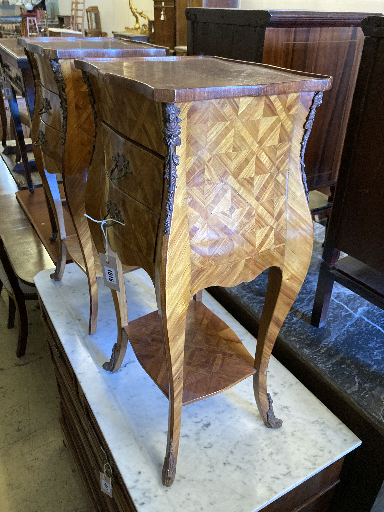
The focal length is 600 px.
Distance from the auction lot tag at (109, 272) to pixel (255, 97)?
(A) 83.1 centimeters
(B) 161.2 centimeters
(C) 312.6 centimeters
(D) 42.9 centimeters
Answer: (D) 42.9 centimeters
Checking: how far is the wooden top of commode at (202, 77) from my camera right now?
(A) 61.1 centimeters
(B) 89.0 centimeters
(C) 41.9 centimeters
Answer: (B) 89.0 centimeters
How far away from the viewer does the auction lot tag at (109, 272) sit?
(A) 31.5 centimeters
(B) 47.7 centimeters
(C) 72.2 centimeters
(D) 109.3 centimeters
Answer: (D) 109.3 centimeters
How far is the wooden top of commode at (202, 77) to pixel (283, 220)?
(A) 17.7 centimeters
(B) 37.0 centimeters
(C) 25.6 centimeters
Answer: (C) 25.6 centimeters
